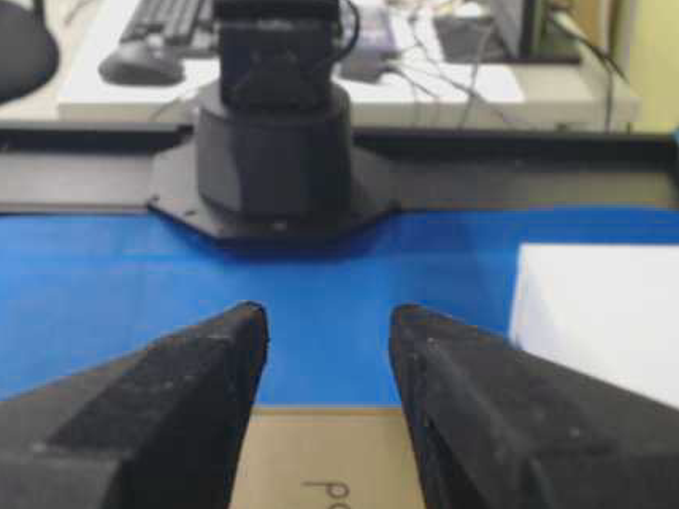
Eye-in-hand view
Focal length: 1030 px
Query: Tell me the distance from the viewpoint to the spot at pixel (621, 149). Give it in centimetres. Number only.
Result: 80
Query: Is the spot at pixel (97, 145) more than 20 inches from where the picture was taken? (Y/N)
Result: Y
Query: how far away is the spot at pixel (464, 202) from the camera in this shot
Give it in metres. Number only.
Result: 0.73
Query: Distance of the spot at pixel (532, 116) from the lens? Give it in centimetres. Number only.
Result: 108
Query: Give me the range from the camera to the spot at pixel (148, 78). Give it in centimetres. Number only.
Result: 112
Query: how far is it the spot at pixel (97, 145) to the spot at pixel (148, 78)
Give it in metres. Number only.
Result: 0.33
